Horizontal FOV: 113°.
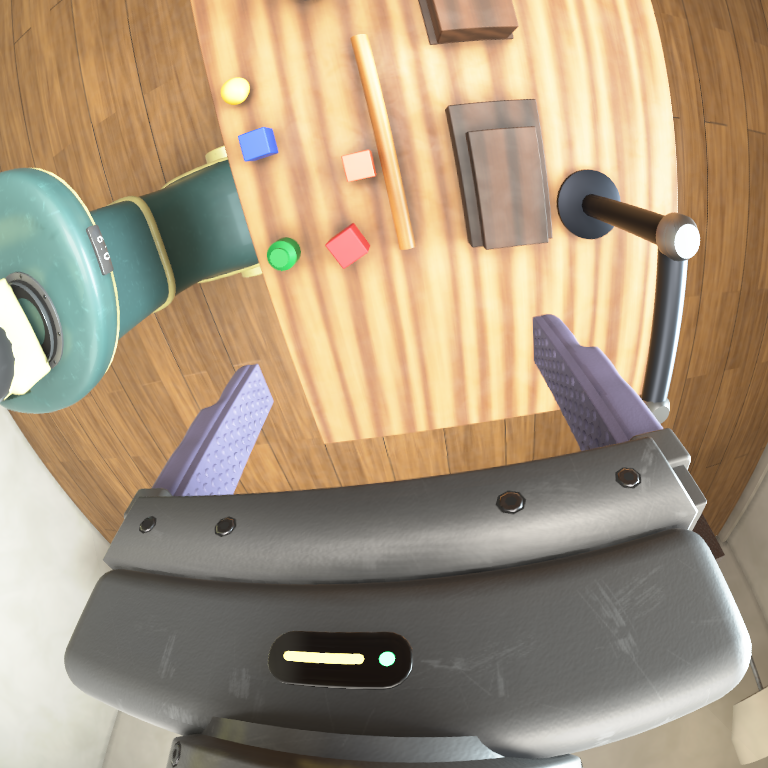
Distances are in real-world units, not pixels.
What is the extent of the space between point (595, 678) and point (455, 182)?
567 mm

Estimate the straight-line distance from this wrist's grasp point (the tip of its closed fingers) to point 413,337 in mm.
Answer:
484

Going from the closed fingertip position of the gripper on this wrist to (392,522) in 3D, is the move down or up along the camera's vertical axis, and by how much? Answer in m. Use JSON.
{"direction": "down", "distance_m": 0.031}

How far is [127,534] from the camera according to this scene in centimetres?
6.6

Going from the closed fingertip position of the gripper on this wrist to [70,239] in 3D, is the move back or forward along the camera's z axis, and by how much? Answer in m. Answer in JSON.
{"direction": "forward", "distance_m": 0.151}

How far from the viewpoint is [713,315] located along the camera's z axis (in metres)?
1.328

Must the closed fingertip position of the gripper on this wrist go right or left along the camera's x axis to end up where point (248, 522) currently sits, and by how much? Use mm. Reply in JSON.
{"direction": "left", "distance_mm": 29}

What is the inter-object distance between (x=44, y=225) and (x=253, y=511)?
18.03 inches

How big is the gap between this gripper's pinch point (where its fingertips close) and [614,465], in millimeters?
104

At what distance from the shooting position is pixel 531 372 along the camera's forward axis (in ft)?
2.146

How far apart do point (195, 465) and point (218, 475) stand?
1.1cm

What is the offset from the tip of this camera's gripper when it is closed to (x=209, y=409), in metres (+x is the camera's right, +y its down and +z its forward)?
(-0.066, 0.018, -0.023)

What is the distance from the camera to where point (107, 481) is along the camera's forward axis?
2125 mm

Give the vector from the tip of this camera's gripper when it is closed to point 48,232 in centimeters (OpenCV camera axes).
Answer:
(-37.3, -15.8, 13.9)

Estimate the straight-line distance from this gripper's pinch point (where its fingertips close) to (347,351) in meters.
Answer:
0.502

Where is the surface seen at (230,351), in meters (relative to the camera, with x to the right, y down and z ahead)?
(-0.648, -0.137, 1.551)

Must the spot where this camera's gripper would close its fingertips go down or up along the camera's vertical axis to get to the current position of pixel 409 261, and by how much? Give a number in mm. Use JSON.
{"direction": "up", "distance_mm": 174}

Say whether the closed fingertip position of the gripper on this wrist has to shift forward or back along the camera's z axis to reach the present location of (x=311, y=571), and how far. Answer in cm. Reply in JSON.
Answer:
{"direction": "back", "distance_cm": 9.9}

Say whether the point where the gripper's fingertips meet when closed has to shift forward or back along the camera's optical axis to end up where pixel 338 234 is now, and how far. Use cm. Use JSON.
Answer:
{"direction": "forward", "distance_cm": 35.8}

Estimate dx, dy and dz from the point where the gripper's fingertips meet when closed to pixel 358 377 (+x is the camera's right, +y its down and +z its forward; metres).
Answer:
(-0.048, -0.002, 0.523)
